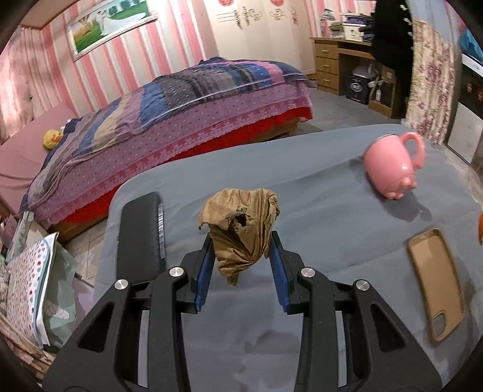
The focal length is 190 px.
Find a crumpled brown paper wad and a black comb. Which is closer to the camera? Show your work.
Crumpled brown paper wad: pixel (241, 229), depth ≈ 9.0 cm
Black comb: pixel (142, 238), depth ≈ 23.0 cm
Compare the depths: 9.0 < 23.0
Closer: crumpled brown paper wad
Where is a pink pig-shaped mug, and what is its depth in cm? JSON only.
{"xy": [391, 165], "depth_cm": 18.3}
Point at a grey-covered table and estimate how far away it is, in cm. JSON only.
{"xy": [316, 193], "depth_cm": 24.3}
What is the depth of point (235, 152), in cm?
34.3
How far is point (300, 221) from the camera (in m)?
0.220
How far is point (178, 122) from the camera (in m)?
0.875
